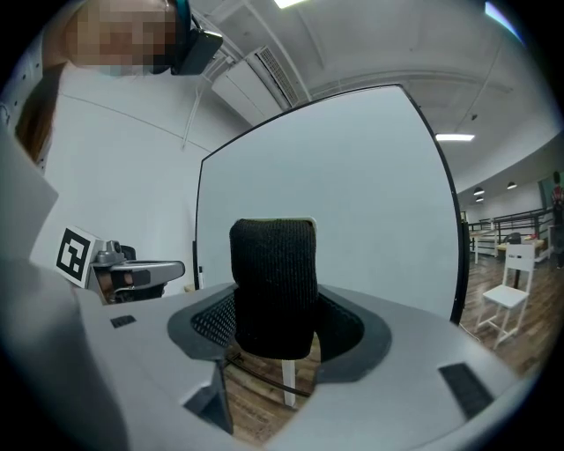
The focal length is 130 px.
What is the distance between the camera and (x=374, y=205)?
1.107 feet

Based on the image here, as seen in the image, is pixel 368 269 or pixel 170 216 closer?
pixel 368 269

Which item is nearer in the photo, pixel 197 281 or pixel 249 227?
pixel 249 227

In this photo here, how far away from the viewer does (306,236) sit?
0.092 metres

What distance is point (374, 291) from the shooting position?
313mm

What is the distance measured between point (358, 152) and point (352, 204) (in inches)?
6.96

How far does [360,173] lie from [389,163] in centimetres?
9.6

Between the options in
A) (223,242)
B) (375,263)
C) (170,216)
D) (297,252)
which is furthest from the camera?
(170,216)

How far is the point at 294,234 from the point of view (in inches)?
3.58

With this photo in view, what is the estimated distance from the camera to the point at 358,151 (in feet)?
1.205

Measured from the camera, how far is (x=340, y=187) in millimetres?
392

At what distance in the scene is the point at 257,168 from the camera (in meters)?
0.566

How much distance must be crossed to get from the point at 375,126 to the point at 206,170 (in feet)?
3.067

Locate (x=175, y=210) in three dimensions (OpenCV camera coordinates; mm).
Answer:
(-919, -102, 1001)

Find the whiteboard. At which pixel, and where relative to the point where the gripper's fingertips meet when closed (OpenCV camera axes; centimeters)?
[352, 195], offset (22.9, -13.6, 26.5)

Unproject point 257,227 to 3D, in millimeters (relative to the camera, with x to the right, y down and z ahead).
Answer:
(-16, 4, 95)

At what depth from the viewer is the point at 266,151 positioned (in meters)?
0.552

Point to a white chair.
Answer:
(503, 303)

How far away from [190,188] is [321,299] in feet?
4.717
